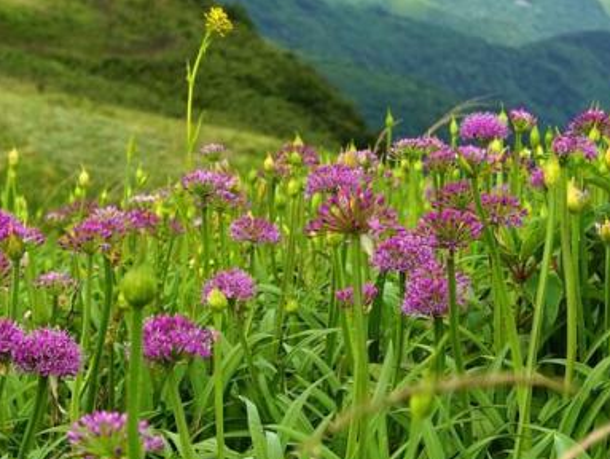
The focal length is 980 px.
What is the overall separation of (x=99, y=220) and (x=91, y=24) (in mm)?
64341

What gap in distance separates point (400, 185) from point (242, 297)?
140 inches

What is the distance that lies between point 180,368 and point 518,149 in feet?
8.25

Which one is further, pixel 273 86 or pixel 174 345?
pixel 273 86

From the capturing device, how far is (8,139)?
3849cm

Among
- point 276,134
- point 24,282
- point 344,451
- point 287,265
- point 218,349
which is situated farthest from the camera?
point 276,134

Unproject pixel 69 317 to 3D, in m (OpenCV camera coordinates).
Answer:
(-1.10, 0.41, 4.54)

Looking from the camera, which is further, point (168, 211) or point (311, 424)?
point (168, 211)

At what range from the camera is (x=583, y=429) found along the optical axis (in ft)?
11.4

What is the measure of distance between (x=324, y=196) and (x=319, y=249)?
2.96 ft

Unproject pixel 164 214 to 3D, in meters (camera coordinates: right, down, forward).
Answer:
(-0.76, -0.08, 5.28)

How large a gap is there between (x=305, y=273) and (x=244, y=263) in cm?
33

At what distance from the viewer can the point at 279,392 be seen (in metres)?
3.98

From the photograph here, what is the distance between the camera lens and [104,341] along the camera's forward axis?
384 cm

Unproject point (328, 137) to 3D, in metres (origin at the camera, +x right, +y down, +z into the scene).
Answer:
(1.46, -5.66, 60.32)

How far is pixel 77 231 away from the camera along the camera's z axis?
3663 millimetres

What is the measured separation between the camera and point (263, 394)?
12.5ft

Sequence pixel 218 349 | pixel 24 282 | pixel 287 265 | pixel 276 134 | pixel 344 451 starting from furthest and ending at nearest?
pixel 276 134
pixel 24 282
pixel 287 265
pixel 344 451
pixel 218 349

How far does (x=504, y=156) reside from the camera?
18.6 feet

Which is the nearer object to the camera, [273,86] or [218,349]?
[218,349]

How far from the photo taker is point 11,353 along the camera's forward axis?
2.78 metres

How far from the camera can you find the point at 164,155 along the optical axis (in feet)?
132

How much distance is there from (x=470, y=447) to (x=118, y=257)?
59.6 inches
